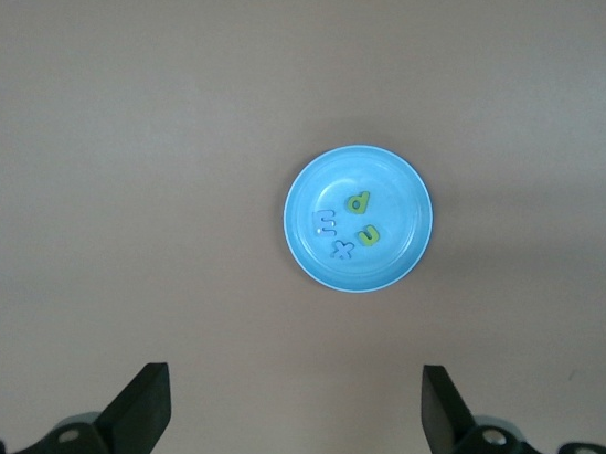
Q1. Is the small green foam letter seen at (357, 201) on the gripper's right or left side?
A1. Right

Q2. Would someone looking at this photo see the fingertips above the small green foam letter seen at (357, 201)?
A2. No

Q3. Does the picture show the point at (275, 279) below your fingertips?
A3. No

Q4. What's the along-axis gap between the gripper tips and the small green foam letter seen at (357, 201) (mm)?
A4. Roughly 433mm

